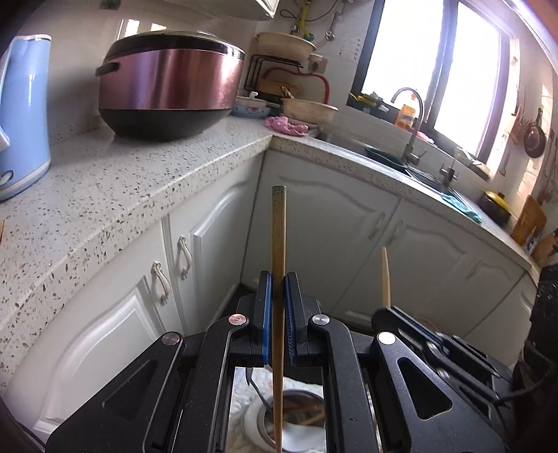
The real-world distance between the dark chopstick seen at (279, 244) and the surface at (348, 347) is approximately 7.0cm.
Ranking the dark chopstick seen at (279, 244) and the surface at (139, 274) by depth, the farther comes out as the surface at (139, 274).
Between the surface at (348, 347) and the surface at (417, 210), the object deeper in the scene is the surface at (417, 210).
In this photo, of the surface at (398, 167) and the surface at (237, 392), the one closer to the camera is the surface at (237, 392).
From the lens, the surface at (345, 119) is about 99.6cm away.
As the crow flies, the surface at (398, 167) to the surface at (207, 157) is 80.4cm.
The distance between the lens and the surface at (207, 157) is 32.8cm.
